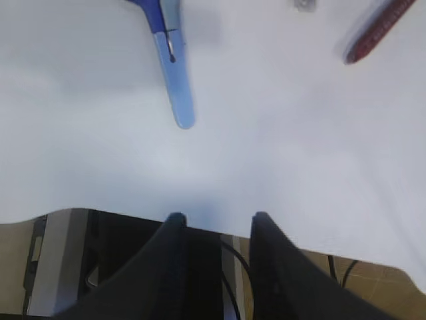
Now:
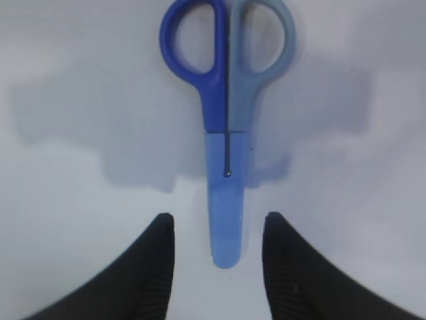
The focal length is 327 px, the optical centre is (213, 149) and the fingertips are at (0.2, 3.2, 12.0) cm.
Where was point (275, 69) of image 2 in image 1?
out of view
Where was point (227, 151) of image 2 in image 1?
[169, 44]
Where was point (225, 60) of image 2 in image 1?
out of view
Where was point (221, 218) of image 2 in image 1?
[177, 91]
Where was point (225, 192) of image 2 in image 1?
[174, 73]
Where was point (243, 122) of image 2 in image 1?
[174, 23]
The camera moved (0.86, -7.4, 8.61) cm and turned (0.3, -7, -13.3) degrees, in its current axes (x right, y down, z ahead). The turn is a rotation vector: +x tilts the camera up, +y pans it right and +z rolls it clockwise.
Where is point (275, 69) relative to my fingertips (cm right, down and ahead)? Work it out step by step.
In image 1: out of view, so can't triangulate
Depth by eye ≈ 14.0 cm
Right of the camera = (x - centre x) * depth / focal length = (275 - 213) * 14.0 / 327 = 2.7 cm
Down from the camera = (y - centre y) * depth / focal length = (69 - 149) * 14.0 / 327 = -3.4 cm
Offset = (right, down, depth) - fingertips = (2.7, -3.4, 14.0) - (0.2, 3.2, 12.0) = (2.5, -6.6, 2.0) cm
Would closing now pinch that exact spot? no
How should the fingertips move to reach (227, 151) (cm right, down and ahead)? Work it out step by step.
In image 1: (169, 44)
Lens distortion: small
With the camera's turn undone = (169, 44) rotated by (-0.3, 7, 13.3) degrees = (234, 44)
Parallax in y = 44 - 151 = -107 px
Pixels from centre = 44 - 149 = -105 px
Depth = (focal length * move down - pixels from centre * move ahead) / parallax = (327 * (-7.4) - (-105) * 8.61) / (-107) = (-2419.8 - (-904.05)) / (-107) = -1515.75 / (-107) = 14.2 cm
Right of the camera = (x - centre x) * depth / focal length = (227 - 213) * 14.2 / 327 = 0.6 cm
Down from the camera = (y - centre y) * depth / focal length = (151 - 149) * 14.2 / 327 = 0.1 cm
Offset = (right, down, depth) - fingertips = (0.6, 0.1, 14.2) - (0.2, 3.2, 12.0) = (0.4, -3.1, 2.2) cm
Would closing now pinch that exact spot? no
